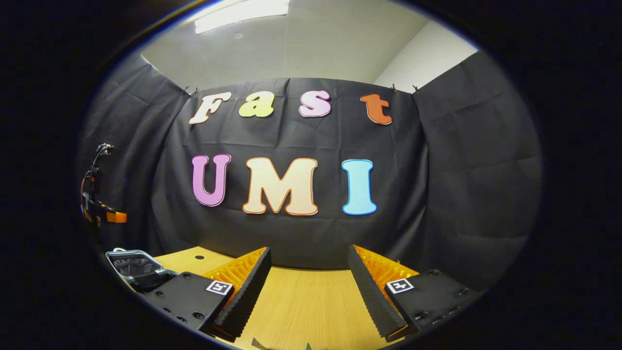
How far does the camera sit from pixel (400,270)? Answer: ~3.4 inches.
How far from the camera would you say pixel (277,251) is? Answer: ~26.4 inches.
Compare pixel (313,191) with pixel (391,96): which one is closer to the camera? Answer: Pixel (313,191).
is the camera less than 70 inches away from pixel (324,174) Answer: Yep.
